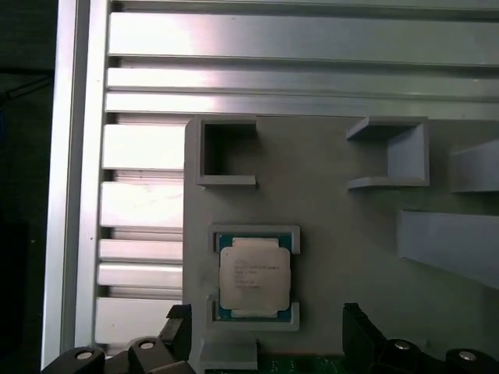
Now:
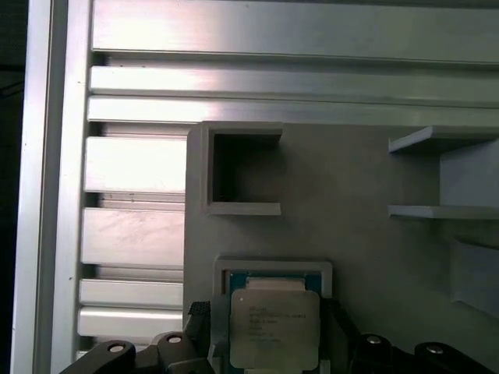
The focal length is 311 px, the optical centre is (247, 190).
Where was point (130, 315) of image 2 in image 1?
[139, 268]
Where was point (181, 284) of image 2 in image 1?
[181, 244]
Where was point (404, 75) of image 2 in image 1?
[362, 74]
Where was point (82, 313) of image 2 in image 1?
[101, 267]
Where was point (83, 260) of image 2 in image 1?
[101, 224]
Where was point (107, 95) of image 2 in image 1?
[120, 91]
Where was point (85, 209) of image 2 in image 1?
[103, 183]
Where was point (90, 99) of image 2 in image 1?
[107, 94]
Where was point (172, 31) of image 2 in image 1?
[173, 39]
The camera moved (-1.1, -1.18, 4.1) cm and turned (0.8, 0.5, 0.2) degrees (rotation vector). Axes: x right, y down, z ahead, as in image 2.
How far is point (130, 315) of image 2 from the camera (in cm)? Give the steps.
Same point in image 1: (139, 268)
Lens distortion: small
Without the rotation = (139, 268) rotated by (-0.8, -0.5, -0.2) degrees = (136, 273)
Disparity in y = 273 - 315 = -42 px
Pixels from centre = 273 - 190 = 83 px
Depth = (focal length · move down - pixels from centre · move ahead) / disparity = (311 · (-1.18) - 83 · 4.1) / (-42) = (-366.98 - 340.3) / (-42) = -707.28 / (-42) = 16.8 cm
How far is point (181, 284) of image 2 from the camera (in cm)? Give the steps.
Same point in image 1: (181, 244)
Lens distortion: small
Without the rotation = (181, 244) rotated by (-0.8, -0.5, -0.2) degrees = (178, 249)
Disparity in y = 249 - 284 = -35 px
Pixels from centre = 249 - 190 = 59 px
Depth = (focal length · move down - pixels from centre · move ahead) / disparity = (311 · (-1.18) - 59 · 4.1) / (-35) = (-366.98 - 241.9) / (-35) = -608.88 / (-35) = 17.4 cm
